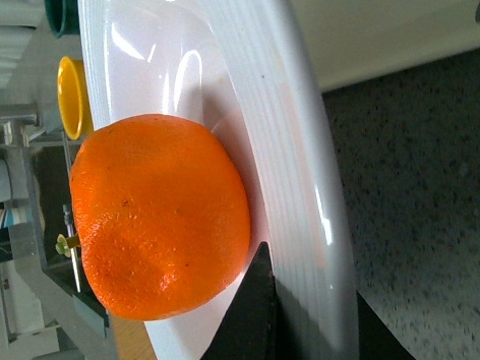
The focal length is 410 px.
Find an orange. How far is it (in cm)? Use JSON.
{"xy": [161, 206], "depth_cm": 12.6}
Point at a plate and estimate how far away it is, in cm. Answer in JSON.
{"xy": [190, 37], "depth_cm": 16.5}
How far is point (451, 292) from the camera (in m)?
0.17
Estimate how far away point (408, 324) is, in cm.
18.4
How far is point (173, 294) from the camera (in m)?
0.13
